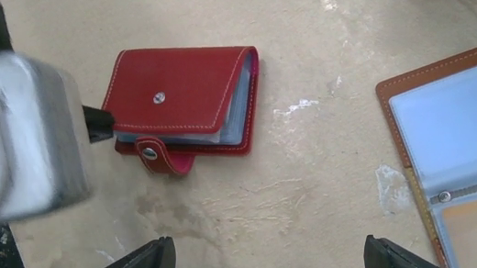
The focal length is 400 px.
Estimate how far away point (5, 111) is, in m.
0.09
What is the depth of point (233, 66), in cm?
25.3
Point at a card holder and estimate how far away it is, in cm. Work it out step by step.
Position in the image: (180, 103)
Edges: (179, 49), (182, 174)
Span in pixels = √((182 − 179)² + (174 − 49)²) = 125 px
Actual span ≈ 8.5 cm
Depth = focal length × actual span / span in pixels = 400 × 8.5 / 125 = 27.2 cm
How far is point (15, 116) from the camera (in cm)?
9.2
